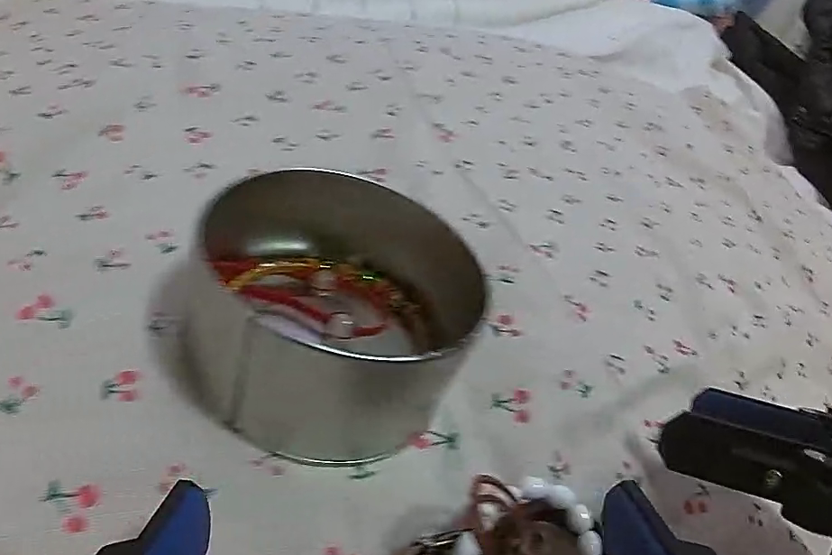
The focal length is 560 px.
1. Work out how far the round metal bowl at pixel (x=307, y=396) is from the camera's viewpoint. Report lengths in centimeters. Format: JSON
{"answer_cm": 15.3}
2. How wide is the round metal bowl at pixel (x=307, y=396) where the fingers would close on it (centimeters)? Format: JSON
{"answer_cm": 8.4}
